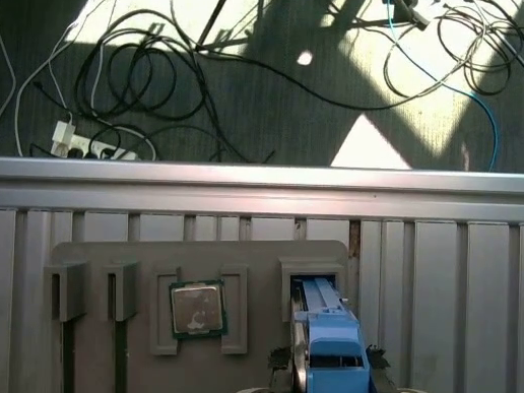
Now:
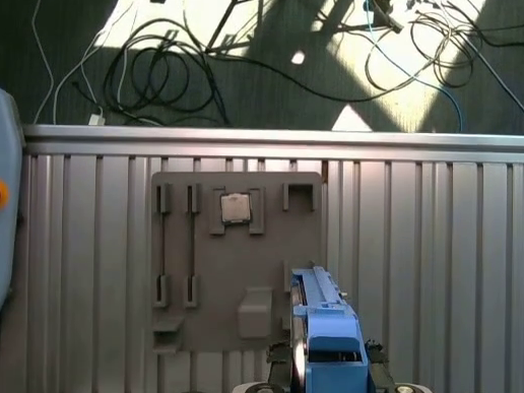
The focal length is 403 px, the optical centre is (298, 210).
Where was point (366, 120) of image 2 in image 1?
[384, 132]
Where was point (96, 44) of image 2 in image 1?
[68, 38]
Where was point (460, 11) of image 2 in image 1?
[496, 5]
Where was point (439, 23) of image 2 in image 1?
[471, 19]
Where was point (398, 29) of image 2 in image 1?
[423, 26]
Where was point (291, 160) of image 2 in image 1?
[298, 219]
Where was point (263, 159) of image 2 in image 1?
[248, 219]
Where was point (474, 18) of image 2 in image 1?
[512, 14]
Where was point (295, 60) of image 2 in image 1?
[301, 60]
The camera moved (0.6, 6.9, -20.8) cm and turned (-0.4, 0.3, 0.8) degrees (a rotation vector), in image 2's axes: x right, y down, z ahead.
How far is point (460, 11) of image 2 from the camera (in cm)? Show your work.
Same point in image 1: (496, 5)
Lens distortion: small
With the camera's turn undone = (496, 5) rotated by (0.4, -0.3, -0.8) degrees = (491, -1)
Parallax in x = 491 - 460 = 31 px
Pixels from centre = 491 - 298 = 193 px
Depth = (focal length * move right - pixels from centre * move ahead) / parallax = (403 * 0.6 - 193 * (-20.8)) / 31 = (241.8 - (-4014.4)) / 31 = 4256.2 / 31 = 137.3 cm
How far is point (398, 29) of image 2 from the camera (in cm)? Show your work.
Same point in image 1: (423, 26)
Lens distortion: small
With the camera's turn undone = (423, 26) rotated by (0.4, -0.3, -0.8) degrees = (418, 21)
Parallax in x = 418 - 398 = 20 px
Pixels from centre = 418 - 298 = 120 px
Depth = (focal length * move right - pixels from centre * move ahead) / parallax = (403 * 0.6 - 120 * (-20.8)) / 20 = (241.8 - (-2496)) / 20 = 2737.8 / 20 = 136.9 cm
